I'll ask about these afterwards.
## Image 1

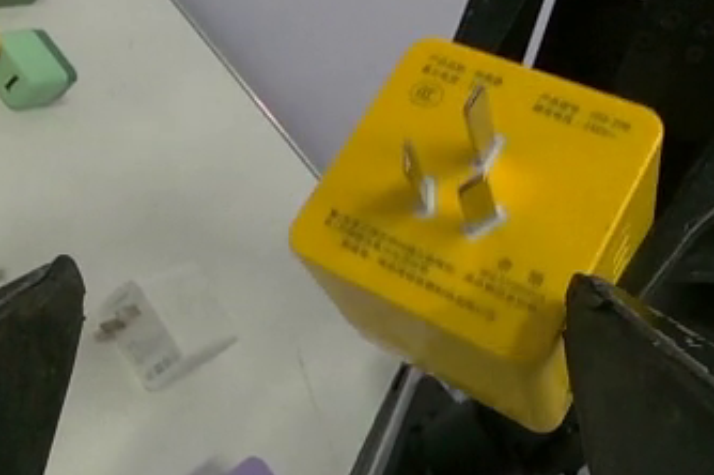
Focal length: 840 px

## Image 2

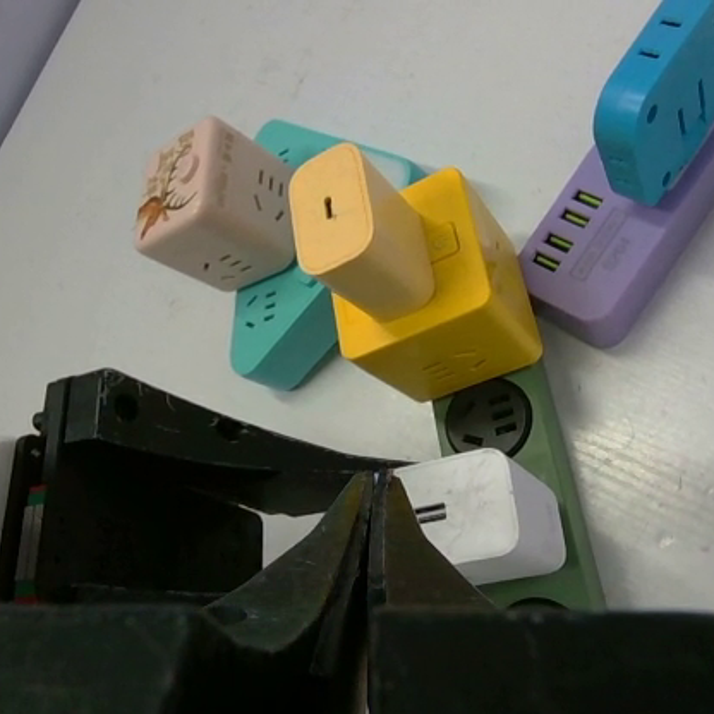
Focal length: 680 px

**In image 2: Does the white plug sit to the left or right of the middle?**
right

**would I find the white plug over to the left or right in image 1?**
left

